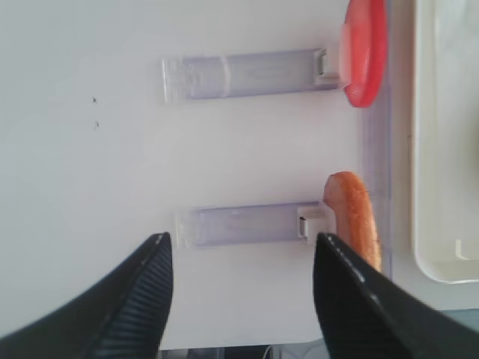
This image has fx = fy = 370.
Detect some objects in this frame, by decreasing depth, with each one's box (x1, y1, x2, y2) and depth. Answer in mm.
clear plastic holder: [176, 203, 336, 248], 320 mm
clear plastic holder: [162, 40, 350, 102], 296 mm
orange oval object: [323, 172, 382, 271], 241 mm
red round object: [344, 0, 388, 108], 231 mm

